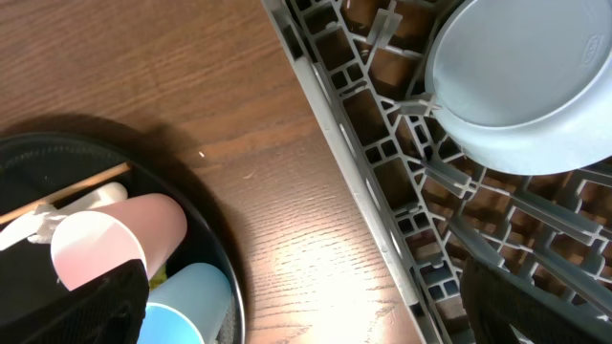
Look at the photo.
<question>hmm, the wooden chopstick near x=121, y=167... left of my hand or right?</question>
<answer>Pretty sure it's left.</answer>
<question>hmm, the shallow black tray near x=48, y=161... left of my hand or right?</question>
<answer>Pretty sure it's left.</answer>
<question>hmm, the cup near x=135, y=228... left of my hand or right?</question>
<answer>Pretty sure it's left.</answer>
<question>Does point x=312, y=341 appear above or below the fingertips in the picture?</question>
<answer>In the picture, point x=312, y=341 is below the fingertips.</answer>
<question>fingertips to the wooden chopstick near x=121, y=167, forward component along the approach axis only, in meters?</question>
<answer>Roughly 0.191 m ahead of the tips.</answer>
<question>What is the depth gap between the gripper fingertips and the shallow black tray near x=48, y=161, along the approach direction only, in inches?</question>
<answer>8.2 in ahead.</answer>
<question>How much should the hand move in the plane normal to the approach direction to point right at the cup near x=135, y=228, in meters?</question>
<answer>The alignment correction needed for the cup near x=135, y=228 in the tool frame is 0.121 m left and 0.059 m down.</answer>
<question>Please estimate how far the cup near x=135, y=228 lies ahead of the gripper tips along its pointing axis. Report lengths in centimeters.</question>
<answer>11.1 cm along the approach axis.</answer>
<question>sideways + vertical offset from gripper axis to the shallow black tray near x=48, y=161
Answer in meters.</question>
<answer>The gripper should go 0.256 m left and 0.048 m down.</answer>
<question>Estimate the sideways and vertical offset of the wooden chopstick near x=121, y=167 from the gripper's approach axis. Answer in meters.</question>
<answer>The alignment correction needed for the wooden chopstick near x=121, y=167 in the gripper's frame is 0.171 m left and 0.047 m down.</answer>
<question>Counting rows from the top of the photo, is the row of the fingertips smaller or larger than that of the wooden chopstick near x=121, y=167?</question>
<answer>The row number is larger for the fingertips.</answer>
